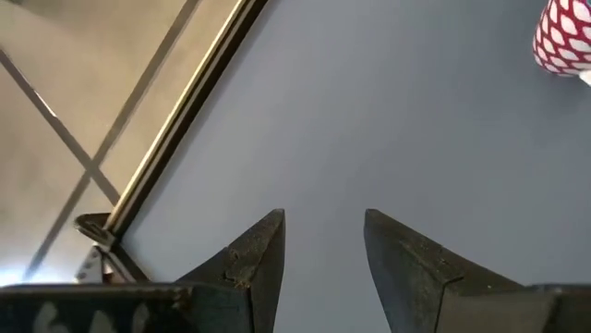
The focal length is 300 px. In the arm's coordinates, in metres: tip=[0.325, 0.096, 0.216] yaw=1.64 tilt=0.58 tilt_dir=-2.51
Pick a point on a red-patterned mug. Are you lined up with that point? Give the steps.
Red-patterned mug: at (563, 30)
Spot straight below the gripper: (378, 213)
Gap right in the image ~ 0.141 m
Gap up in the image ~ 0.130 m
Image right, in the arm's axes = (cos(yaw), sin(yaw)) = (cos(1.64), sin(1.64)) = (-0.069, 0.998)
Image up, in the arm's axes = (-sin(yaw), cos(yaw)) = (-0.998, -0.069)
Move = gap right * image right + gap up * image up = 0.141 * (-0.069, 0.998) + 0.130 * (-0.998, -0.069) = (-0.139, 0.132) m
Goal = tip + move = (0.325, 0.096) + (-0.139, 0.132) = (0.186, 0.228) m
Distance to move = sqrt((-0.139)**2 + 0.132**2) = 0.192 m
Lined up (within 0.02 m)? 0.192 >= 0.02, so no
